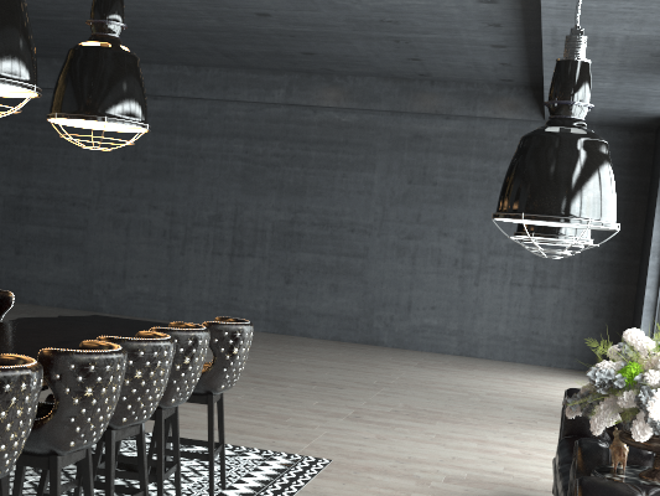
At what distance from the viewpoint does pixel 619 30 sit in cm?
1050

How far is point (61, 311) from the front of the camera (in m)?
18.5

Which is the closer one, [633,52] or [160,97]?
[633,52]

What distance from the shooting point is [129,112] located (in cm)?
632

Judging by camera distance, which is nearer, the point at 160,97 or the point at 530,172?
the point at 530,172

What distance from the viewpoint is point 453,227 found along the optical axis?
17.9 meters

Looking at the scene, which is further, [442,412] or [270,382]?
[270,382]

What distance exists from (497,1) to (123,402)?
8314 mm

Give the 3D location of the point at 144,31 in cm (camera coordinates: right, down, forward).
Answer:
(-265, -307, 1574)

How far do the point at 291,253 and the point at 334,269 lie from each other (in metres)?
0.79

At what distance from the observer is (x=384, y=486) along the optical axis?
7452mm

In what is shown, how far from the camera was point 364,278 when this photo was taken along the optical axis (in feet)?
59.7

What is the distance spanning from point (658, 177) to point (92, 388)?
1307cm

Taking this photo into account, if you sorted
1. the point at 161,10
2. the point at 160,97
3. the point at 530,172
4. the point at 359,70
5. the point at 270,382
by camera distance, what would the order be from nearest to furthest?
1. the point at 530,172
2. the point at 270,382
3. the point at 161,10
4. the point at 359,70
5. the point at 160,97

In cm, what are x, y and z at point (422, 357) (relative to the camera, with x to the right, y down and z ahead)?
(142, 169, 1695)

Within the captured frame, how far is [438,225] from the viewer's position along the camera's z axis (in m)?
18.0

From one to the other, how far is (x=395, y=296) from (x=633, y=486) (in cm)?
1371

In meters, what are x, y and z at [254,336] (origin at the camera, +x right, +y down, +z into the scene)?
(-1.21, 1.42, 17.56)

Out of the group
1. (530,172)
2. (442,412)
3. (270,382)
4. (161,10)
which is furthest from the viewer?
(161,10)

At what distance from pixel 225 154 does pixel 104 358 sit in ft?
47.6

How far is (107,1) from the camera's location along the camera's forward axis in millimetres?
6409

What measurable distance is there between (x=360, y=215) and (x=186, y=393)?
12563 mm

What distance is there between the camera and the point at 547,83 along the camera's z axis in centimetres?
1391
